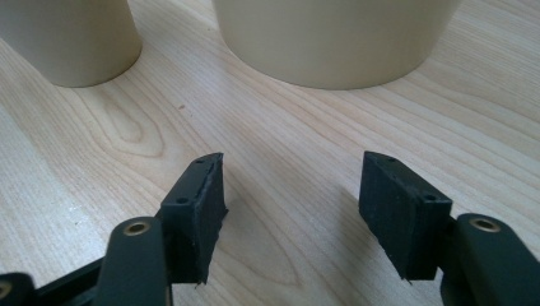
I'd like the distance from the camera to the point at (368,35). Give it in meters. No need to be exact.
The camera is 0.11 meters from the point at (368,35).
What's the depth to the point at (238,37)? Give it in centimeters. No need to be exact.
Close to 14 centimeters.
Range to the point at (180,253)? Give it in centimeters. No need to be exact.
7 centimeters.
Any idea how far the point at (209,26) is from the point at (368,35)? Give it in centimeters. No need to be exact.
It's about 10 centimeters.
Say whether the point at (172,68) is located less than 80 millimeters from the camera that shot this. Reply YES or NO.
NO.
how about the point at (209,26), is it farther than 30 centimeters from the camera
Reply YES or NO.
NO.
